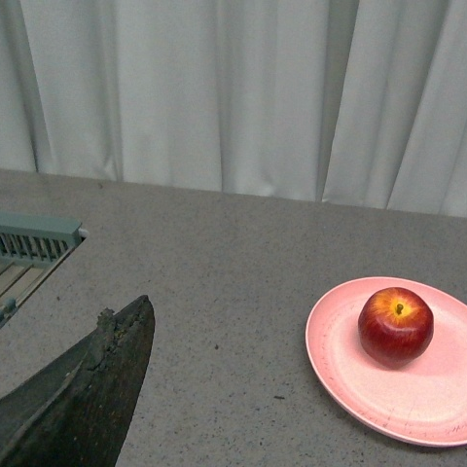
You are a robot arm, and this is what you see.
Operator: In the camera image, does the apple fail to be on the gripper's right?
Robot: no
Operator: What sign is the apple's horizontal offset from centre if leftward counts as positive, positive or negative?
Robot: negative
